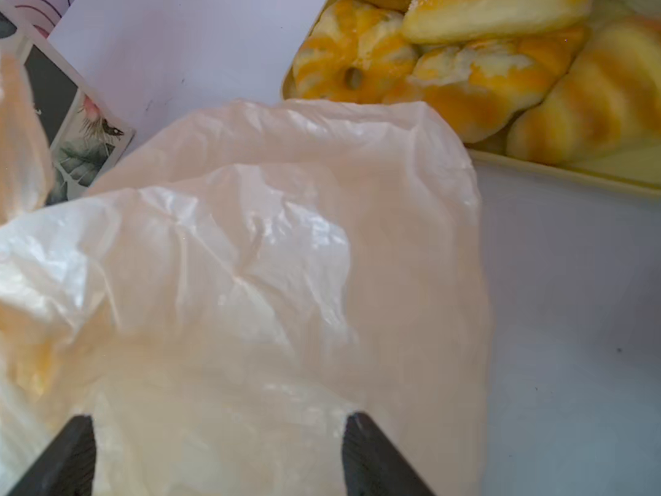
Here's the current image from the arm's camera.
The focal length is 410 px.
Question: What's the z-distance of the surface at x=602, y=463 from the camera in centimeters? Tell me briefly.
Answer: Close to 27.4 cm.

Question: Which is further off, the surface at x=98, y=233 or the surface at x=595, y=434? Tell me briefly.
Answer: The surface at x=595, y=434, by depth.

Question: Depth to the surface at x=578, y=259, please. Give it in centimeters. Tell me briefly.
Answer: Estimated at 31.0 cm.

